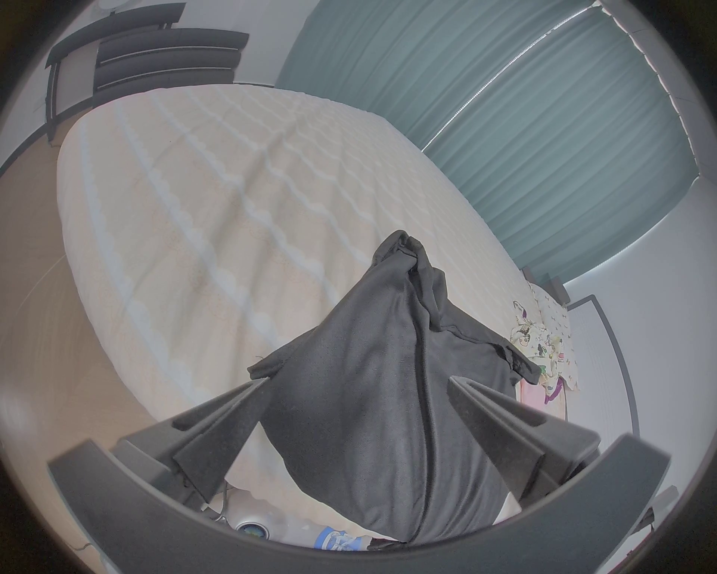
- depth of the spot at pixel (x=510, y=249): 54.3 in
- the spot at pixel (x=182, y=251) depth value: 5.2 in
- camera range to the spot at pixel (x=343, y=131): 18.0 in
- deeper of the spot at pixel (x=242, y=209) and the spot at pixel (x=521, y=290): The spot at pixel (x=521, y=290)
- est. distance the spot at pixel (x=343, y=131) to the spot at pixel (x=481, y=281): 22.6 in
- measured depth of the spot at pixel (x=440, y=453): 6.8 in
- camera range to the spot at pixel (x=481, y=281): 19.1 in
